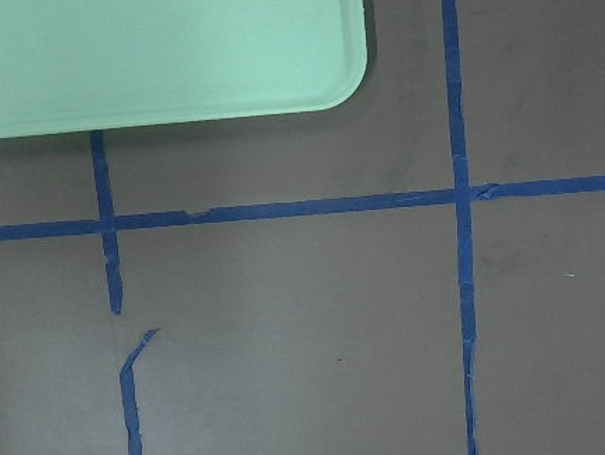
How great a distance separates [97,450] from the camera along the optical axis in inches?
18.82

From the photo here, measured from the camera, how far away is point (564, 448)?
45.4 centimetres

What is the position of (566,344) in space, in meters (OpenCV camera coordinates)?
(0.187, 0.083, 0.446)

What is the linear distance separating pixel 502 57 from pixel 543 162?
0.08 metres

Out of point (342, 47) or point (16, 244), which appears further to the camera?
point (16, 244)

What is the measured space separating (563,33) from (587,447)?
0.29 metres

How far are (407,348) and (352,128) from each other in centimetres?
15.8

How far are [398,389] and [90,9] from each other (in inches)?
12.92

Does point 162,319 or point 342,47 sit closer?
point 342,47

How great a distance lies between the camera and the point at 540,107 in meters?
0.43

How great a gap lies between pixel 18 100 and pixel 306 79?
0.622 ft

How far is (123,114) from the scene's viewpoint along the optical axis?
45.0 cm

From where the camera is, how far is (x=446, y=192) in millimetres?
442

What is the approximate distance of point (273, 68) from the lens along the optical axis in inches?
17.34

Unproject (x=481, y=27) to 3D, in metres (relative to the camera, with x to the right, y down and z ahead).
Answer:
(0.118, -0.132, 0.429)

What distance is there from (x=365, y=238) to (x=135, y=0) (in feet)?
0.70

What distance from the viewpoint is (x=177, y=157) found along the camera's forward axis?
0.45m

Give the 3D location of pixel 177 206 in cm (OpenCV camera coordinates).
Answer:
(-8.4, -1.4, 45.6)

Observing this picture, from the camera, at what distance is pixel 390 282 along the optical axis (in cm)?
45.1

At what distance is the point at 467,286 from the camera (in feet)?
1.47
